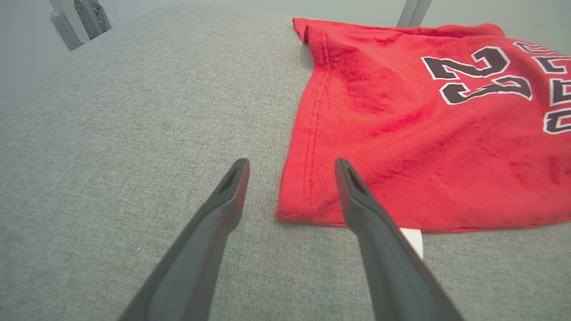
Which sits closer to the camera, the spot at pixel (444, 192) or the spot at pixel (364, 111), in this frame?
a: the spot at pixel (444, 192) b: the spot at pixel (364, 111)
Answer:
a: the spot at pixel (444, 192)
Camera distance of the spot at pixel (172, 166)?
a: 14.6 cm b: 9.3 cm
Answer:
a: 14.6 cm
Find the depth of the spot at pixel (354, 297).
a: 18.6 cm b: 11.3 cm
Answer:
b: 11.3 cm
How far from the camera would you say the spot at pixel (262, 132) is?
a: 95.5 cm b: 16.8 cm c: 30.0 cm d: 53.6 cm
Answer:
b: 16.8 cm
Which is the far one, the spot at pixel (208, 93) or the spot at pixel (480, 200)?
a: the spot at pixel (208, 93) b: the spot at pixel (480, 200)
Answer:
a: the spot at pixel (208, 93)
